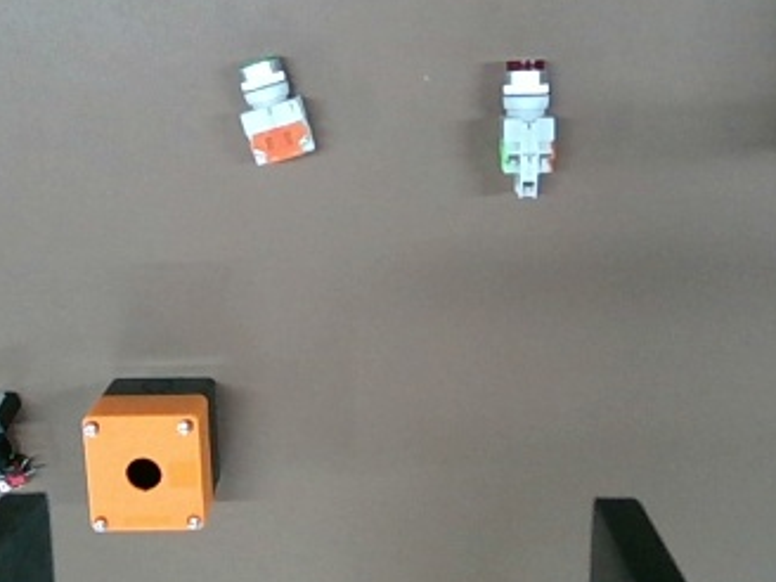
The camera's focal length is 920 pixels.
The side of the image the red button at [526, 128] must move toward to reach the orange box at [147, 457] is the left.
In image terms, the vertical direction the red button at [526, 128] must move to reach the orange box at [147, 457] is down.
